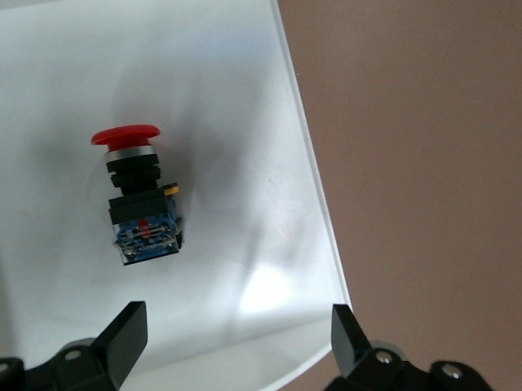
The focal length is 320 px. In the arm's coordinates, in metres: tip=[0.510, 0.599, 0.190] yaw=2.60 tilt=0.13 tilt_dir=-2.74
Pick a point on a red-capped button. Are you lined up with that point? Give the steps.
Red-capped button: pixel (134, 191)
Where the gripper would land: (240, 282)
Error right in the picture ≈ -0.061 m
Error up in the picture ≈ 0.064 m
Picture right, in the arm's axes = (cos(yaw), sin(yaw)) = (cos(2.60), sin(2.60)) = (-0.857, 0.516)
Picture up, in the arm's axes = (-sin(yaw), cos(yaw)) = (-0.516, -0.857)
Move = error right × picture right + error up × picture up = -0.061 × (-0.857, 0.516) + 0.064 × (-0.516, -0.857) = (0.019, -0.086) m
Goal = tip + move = (0.510, 0.599) + (0.019, -0.086) = (0.529, 0.513) m
Length of the move = √(0.019² + (-0.086)²) = 0.088 m
Lined up (within 0.02 m)? 0.088 ≥ 0.02, so no
